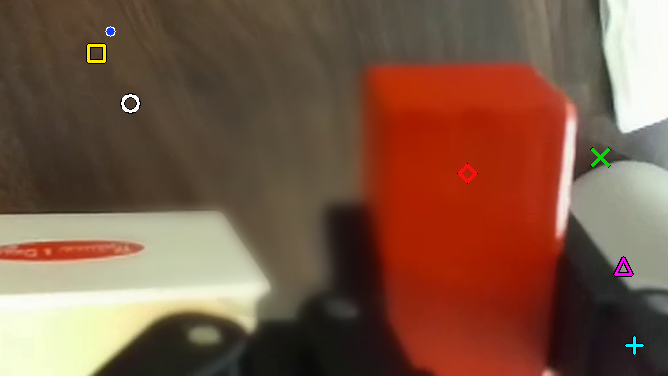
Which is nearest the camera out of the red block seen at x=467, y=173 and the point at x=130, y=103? the red block seen at x=467, y=173
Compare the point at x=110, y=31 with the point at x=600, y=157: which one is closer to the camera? the point at x=110, y=31
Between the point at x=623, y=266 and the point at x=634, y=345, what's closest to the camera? the point at x=634, y=345
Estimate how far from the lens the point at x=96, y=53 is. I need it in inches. approximately 12.9 inches
